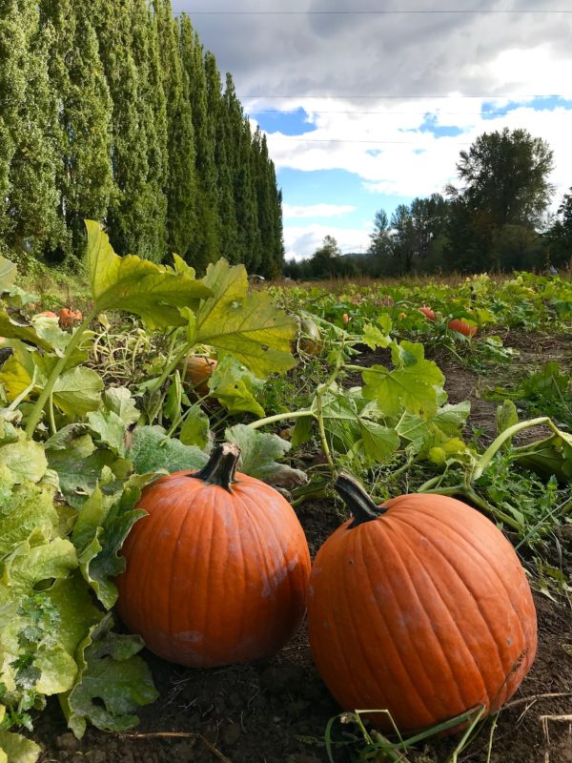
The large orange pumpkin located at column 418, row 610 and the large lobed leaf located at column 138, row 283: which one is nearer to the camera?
Closer: the large orange pumpkin
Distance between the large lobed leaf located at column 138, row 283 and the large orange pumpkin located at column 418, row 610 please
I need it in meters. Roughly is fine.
0.7 m or so.
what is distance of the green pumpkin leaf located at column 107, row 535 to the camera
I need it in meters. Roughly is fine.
Close to 1.4 m.
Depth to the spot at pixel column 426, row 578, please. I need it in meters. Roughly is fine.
Depth: 1.3 m.
